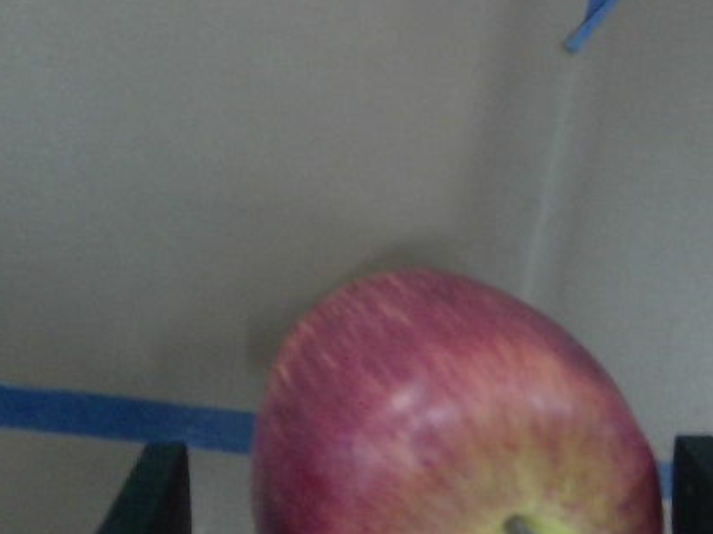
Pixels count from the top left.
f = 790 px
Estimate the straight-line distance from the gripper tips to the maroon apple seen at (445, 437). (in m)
0.032 metres away.
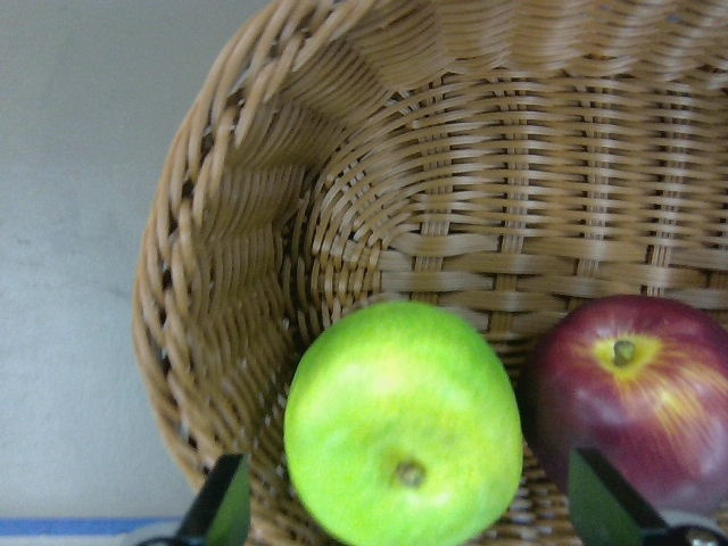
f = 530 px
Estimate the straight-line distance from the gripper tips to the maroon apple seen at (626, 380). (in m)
0.077 metres away.
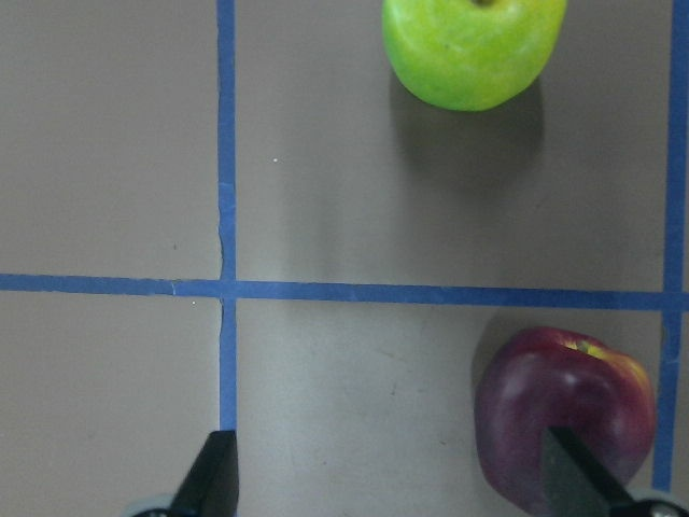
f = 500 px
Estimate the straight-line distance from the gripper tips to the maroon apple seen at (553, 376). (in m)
0.093 metres away.
